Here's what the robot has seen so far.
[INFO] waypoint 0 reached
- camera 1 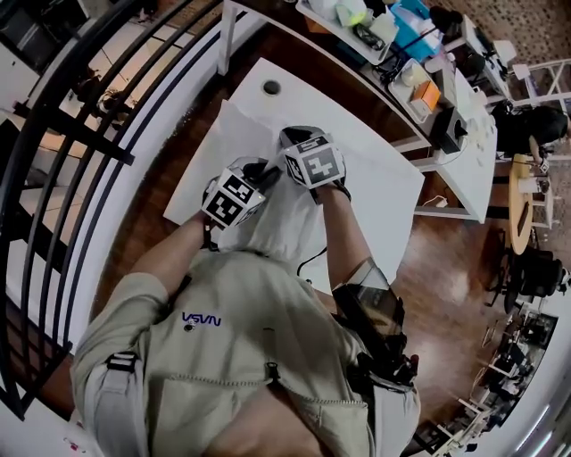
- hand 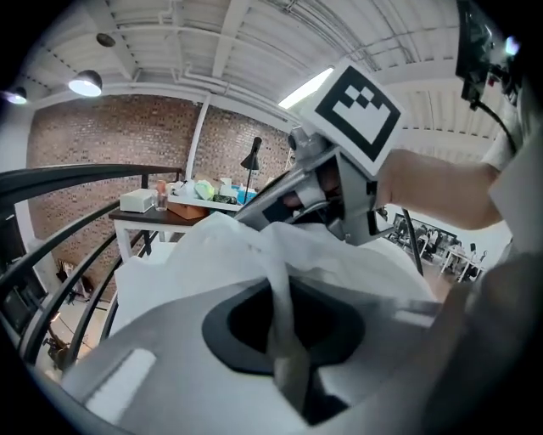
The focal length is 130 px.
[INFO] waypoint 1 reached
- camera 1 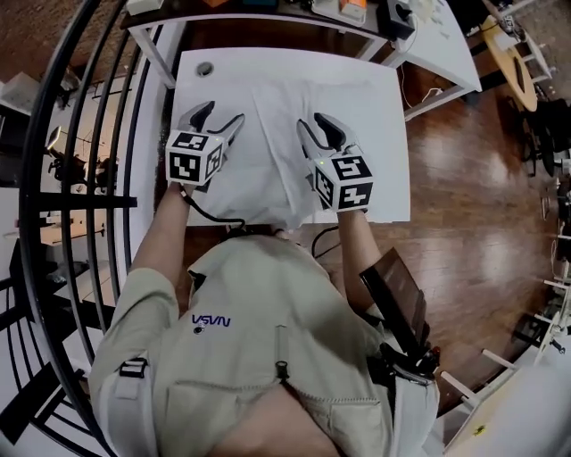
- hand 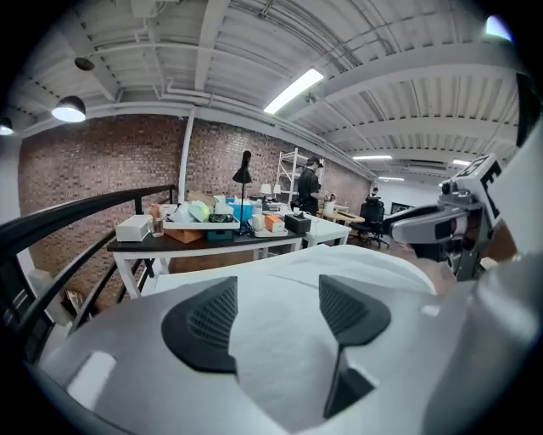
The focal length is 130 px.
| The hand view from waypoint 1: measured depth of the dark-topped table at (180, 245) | 0.5 metres |
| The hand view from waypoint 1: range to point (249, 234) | 0.8 metres |
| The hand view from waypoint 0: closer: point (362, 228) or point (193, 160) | point (362, 228) |
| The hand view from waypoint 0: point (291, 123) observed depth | 2.8 metres |
